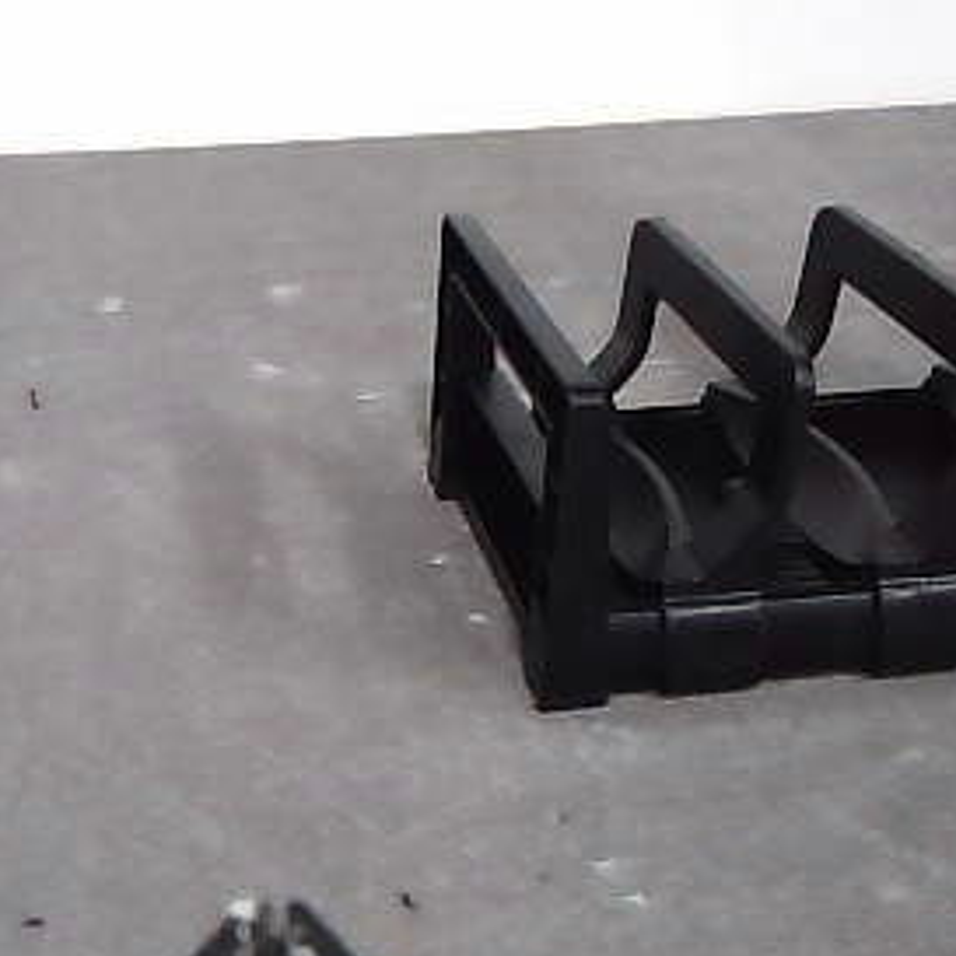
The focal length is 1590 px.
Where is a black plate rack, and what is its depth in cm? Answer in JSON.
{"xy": [740, 537], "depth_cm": 36.5}
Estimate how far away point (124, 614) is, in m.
0.400
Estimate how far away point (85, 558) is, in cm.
42.5
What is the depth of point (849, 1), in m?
0.773
